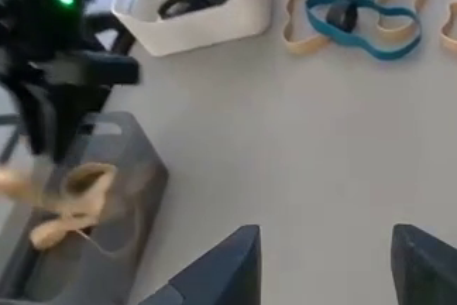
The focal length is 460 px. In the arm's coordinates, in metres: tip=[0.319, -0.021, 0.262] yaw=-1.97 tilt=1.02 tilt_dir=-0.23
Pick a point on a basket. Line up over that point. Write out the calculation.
Basket: pixel (133, 171)
Going straight down, the gripper lands: below the image
Offset right in the image ~ -0.220 m
Offset up in the image ~ 0.214 m
Image right, in the arm's axes = (cos(yaw), sin(yaw)) = (cos(-1.97), sin(-1.97)) = (-0.389, -0.921)
Image up, in the arm's axes = (-sin(yaw), cos(yaw)) = (0.921, -0.389)
Move = offset right * image right + offset up * image up = -0.220 * (-0.389, -0.921) + 0.214 * (0.921, -0.389) = (0.283, 0.119) m
Target = tip + move = (0.319, -0.021) + (0.283, 0.119) = (0.602, 0.098) m
Distance to move = sqrt(0.283**2 + 0.119**2) = 0.307 m
Lined up already (within 0.02 m)? 0.307 >= 0.02, so no
